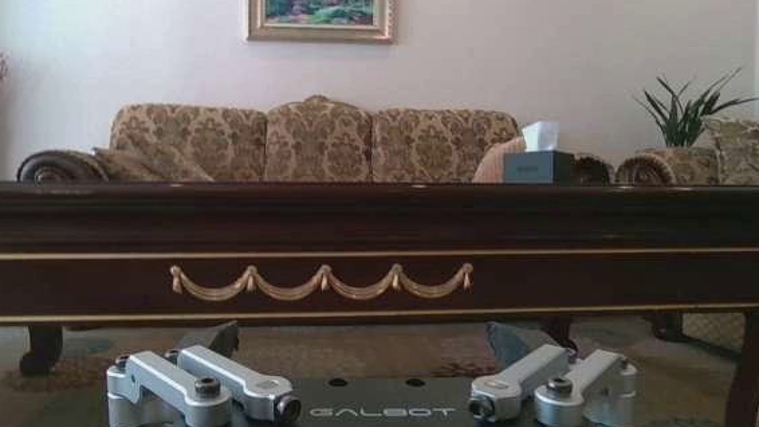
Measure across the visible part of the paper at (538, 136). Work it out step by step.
True size ≈ 7.6 cm
Opposite edges: (523, 136), (557, 136)
Apparent size = 557 - 523 = 34 px
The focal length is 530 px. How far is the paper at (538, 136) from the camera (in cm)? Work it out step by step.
Depth = focal length · true size / apparent size = 530 · 7.6 / 34 = 118.5 cm
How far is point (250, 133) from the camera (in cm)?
257.3
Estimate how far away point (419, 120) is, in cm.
261.9
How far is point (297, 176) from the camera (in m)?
2.530
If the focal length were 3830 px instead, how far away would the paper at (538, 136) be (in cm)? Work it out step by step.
Depth = focal length · true size / apparent size = 3830 · 7.6 / 34 = 856.1 cm
